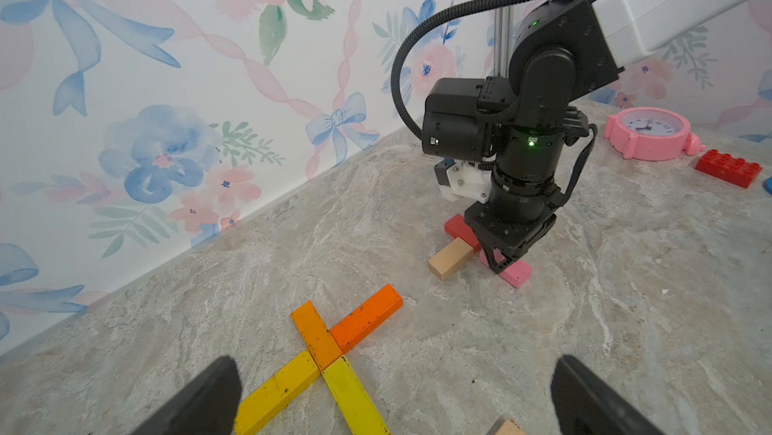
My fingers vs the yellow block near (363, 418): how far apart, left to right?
left 3.3 centimeters

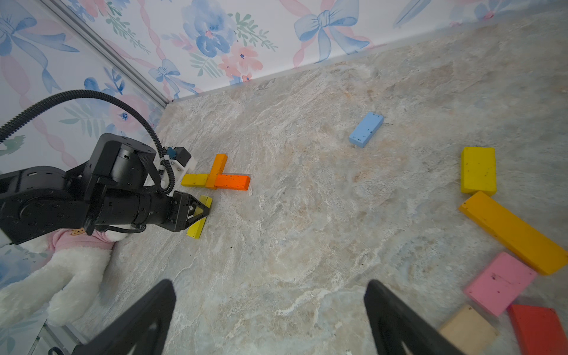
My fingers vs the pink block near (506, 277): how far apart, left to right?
right 25.8 centimeters

